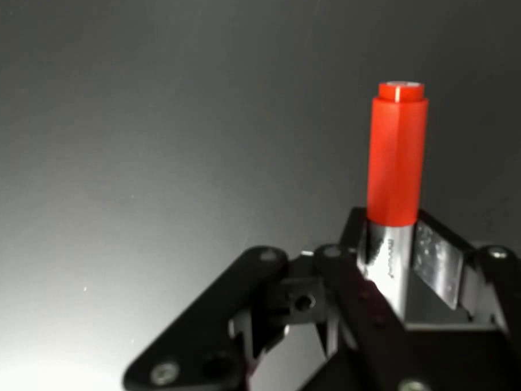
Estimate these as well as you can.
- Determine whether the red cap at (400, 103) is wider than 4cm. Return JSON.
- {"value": false}
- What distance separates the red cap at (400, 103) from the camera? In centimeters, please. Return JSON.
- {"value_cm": 13.7}
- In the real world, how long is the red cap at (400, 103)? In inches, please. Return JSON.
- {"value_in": 2.0}
